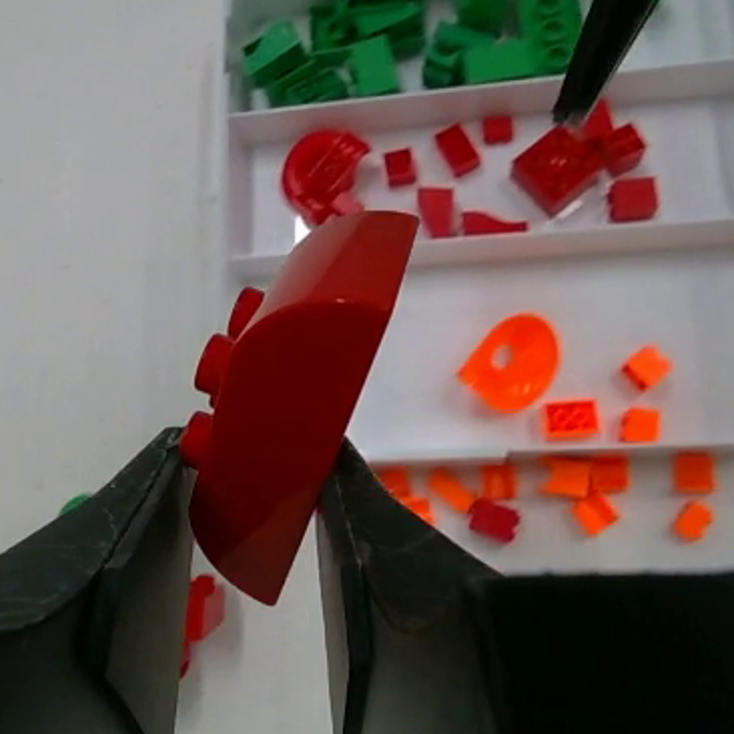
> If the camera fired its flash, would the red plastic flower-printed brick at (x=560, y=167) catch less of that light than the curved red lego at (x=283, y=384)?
yes
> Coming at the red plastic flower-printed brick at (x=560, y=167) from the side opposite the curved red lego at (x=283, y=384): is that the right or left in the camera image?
right
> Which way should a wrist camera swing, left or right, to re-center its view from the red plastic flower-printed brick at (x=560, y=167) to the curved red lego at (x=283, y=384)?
left
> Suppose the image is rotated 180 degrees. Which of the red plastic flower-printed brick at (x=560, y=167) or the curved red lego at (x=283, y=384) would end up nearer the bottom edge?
the red plastic flower-printed brick
